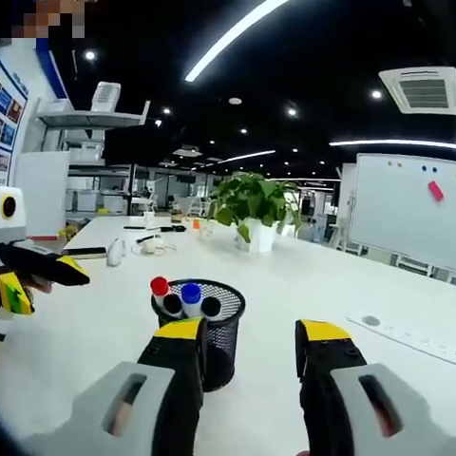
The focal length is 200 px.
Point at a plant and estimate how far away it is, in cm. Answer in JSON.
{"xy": [243, 197], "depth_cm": 68.7}
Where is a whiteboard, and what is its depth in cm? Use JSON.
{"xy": [399, 218], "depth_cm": 91.0}
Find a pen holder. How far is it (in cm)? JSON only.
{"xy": [222, 332], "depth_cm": 14.9}
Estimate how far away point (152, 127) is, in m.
1.553
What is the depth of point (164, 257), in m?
0.581
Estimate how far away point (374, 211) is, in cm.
104.8
